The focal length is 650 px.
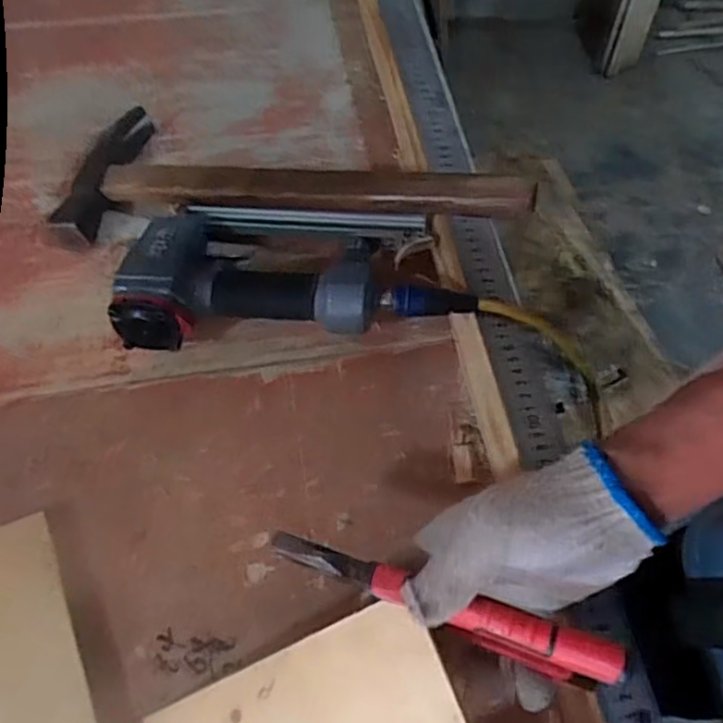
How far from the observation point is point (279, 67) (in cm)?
68.5

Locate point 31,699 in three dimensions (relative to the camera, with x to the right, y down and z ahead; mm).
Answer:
(-202, 208, 398)

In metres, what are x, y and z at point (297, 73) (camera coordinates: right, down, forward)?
(-0.067, -0.301, 0.685)

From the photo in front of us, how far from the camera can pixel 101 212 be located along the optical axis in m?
0.582

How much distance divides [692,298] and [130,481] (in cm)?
137.1

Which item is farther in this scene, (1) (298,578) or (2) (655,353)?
(2) (655,353)

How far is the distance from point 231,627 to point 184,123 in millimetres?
469

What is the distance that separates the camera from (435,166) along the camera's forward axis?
1.900 feet

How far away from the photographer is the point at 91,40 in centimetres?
68.7

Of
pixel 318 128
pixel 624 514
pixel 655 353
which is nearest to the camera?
pixel 624 514

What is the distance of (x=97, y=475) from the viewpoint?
479 mm

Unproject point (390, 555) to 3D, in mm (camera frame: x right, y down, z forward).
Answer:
(21, 138, 463)

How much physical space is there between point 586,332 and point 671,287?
0.297 meters

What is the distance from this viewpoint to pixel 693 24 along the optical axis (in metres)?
1.787

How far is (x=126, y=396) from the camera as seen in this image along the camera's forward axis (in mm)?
511

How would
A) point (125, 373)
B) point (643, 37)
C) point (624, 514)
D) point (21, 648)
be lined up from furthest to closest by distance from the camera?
point (643, 37)
point (125, 373)
point (21, 648)
point (624, 514)

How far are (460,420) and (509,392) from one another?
58 millimetres

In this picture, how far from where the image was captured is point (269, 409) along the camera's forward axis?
509 millimetres

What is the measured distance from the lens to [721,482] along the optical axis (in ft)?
1.097

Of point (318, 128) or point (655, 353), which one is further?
point (655, 353)

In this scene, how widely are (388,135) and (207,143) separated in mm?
175

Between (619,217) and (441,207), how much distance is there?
1.272m
